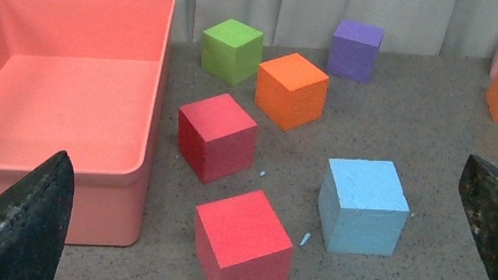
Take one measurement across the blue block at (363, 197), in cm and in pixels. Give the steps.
Physical size ≈ 8.4 cm
Edge pixels: (361, 253), (366, 160)
Apparent size = √((366 - 361)² + (253 - 160)²) = 93 px
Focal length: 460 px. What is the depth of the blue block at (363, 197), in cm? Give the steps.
Distance from the camera = focal length × physical size / apparent size = 460 × 8.4 / 93 = 41.5 cm
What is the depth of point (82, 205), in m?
0.371
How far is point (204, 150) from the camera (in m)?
0.453
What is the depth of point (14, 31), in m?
0.649
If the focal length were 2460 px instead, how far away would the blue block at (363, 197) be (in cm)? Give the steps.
Distance from the camera = focal length × physical size / apparent size = 2460 × 8.4 / 93 = 222.2 cm
